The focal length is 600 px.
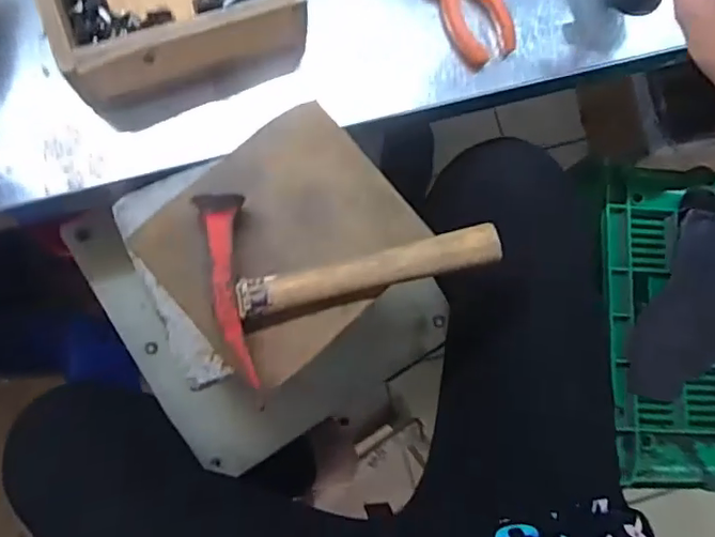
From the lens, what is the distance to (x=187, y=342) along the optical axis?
0.423 metres

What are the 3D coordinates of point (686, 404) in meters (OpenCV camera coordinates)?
(0.384, 0.159, 0.702)

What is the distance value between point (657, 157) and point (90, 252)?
99.5 centimetres

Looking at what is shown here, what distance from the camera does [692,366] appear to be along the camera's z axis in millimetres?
721

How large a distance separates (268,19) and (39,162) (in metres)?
0.207

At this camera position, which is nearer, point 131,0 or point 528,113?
point 131,0

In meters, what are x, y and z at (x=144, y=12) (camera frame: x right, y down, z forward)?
(-0.164, -0.198, 0.463)

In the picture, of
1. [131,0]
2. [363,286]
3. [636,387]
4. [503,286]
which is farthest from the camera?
[636,387]

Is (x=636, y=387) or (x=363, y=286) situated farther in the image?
(x=636, y=387)

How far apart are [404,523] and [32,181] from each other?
437 millimetres

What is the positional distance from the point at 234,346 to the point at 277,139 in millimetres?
150

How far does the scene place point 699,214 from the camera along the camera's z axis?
71.4 cm

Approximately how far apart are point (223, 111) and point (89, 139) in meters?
0.121

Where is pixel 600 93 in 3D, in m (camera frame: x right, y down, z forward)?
(0.509, -0.366, 1.261)

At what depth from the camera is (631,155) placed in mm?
1247

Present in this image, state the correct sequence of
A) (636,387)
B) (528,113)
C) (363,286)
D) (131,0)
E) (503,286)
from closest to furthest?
(363,286), (131,0), (503,286), (636,387), (528,113)

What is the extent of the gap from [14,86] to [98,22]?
0.091 metres

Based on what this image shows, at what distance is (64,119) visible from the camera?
0.466m

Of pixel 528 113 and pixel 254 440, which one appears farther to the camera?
pixel 528 113

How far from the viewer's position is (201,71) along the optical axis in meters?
0.460

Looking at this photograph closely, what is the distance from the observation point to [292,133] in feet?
1.427

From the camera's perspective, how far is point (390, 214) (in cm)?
45.2

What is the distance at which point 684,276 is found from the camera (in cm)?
71.9
